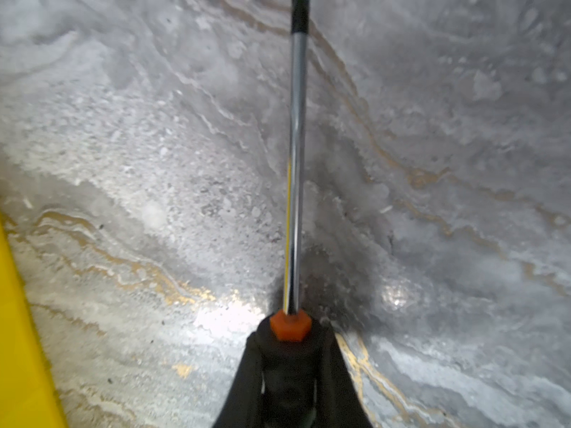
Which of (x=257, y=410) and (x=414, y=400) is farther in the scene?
(x=414, y=400)

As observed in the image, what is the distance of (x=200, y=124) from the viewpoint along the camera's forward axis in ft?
0.316

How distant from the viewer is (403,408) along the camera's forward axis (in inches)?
4.26

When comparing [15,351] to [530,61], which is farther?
[15,351]

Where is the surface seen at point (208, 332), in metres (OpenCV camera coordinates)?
(-0.037, 0.053, 0.116)

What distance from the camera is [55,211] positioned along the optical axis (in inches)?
4.55

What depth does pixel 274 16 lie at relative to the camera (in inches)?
3.32

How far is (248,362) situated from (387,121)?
0.089 meters

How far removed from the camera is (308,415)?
8.5cm

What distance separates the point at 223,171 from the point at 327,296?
0.066 meters

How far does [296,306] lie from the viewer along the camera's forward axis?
0.285 ft

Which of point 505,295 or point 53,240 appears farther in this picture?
point 53,240

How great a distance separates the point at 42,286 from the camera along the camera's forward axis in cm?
12.6

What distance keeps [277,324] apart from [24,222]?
0.438ft

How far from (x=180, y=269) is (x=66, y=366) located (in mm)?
92

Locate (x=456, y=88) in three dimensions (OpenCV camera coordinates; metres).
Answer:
(0.058, -0.040, 0.080)

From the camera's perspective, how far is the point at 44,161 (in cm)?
11.1
